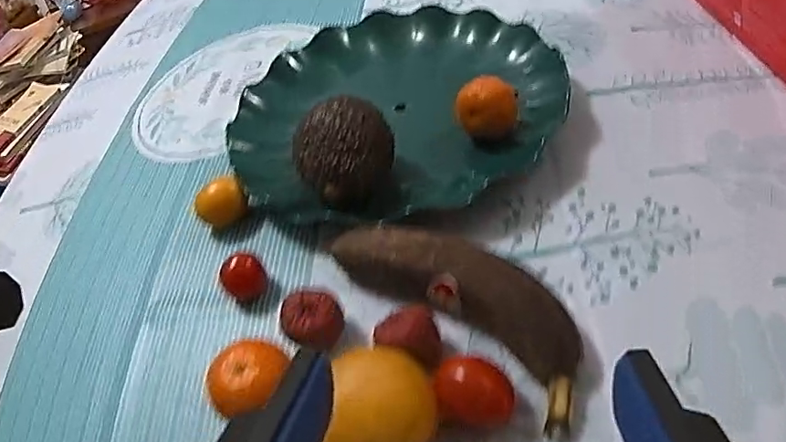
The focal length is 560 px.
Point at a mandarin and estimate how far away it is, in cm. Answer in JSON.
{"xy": [487, 106], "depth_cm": 33.8}
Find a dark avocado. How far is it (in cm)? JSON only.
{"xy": [343, 152], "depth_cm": 29.5}
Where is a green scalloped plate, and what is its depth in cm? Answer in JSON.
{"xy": [380, 51], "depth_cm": 44.5}
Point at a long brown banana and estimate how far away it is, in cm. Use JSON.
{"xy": [462, 293], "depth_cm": 25.8}
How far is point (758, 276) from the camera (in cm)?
27.5
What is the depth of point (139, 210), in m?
0.362
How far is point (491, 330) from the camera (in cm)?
25.7
